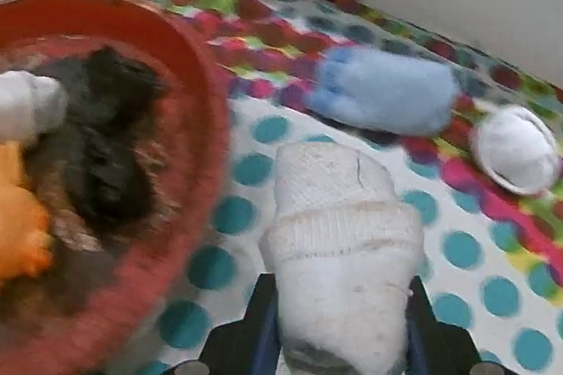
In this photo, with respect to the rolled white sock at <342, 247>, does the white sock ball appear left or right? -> Right.
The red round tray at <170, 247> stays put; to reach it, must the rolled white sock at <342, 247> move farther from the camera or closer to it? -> Farther.
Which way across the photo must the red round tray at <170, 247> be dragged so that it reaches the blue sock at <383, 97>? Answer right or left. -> Right.
